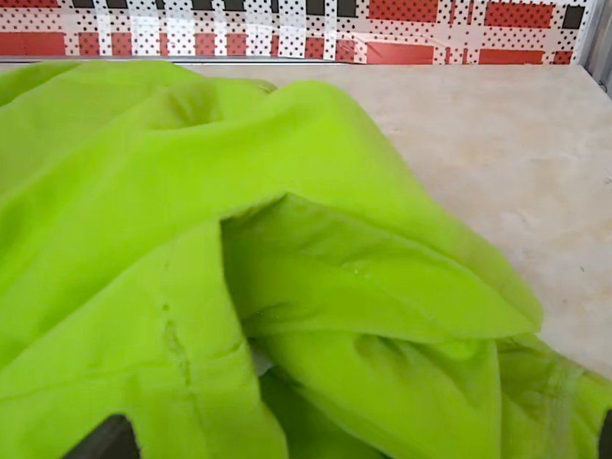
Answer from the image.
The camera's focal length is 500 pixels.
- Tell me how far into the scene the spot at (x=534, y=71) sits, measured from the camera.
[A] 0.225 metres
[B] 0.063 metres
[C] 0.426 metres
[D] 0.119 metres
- C
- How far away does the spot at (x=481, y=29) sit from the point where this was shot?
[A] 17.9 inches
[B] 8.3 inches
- A
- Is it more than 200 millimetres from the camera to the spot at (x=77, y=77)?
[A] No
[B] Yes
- B
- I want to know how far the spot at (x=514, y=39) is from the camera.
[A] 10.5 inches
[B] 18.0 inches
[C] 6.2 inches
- B
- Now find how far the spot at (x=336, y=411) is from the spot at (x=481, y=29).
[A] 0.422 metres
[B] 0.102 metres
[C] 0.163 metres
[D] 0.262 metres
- A
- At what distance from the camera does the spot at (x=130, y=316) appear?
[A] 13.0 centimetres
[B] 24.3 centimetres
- A
